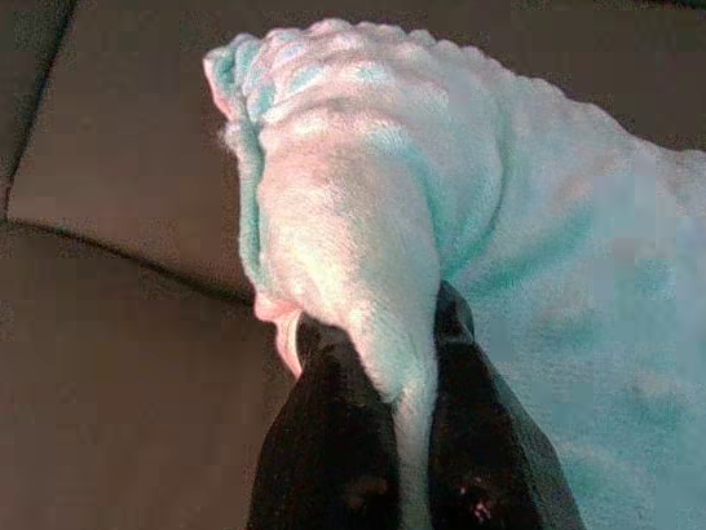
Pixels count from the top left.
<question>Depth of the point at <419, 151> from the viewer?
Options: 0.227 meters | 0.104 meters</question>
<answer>0.104 meters</answer>
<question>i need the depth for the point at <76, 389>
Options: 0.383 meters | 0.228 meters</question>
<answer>0.228 meters</answer>
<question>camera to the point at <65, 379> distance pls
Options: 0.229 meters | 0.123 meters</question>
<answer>0.229 meters</answer>
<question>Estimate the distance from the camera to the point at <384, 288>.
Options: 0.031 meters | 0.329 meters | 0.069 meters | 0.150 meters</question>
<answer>0.069 meters</answer>
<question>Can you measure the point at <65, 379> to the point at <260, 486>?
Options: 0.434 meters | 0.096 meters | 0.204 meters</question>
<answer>0.204 meters</answer>
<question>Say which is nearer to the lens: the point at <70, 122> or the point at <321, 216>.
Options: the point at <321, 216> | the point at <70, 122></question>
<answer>the point at <321, 216></answer>
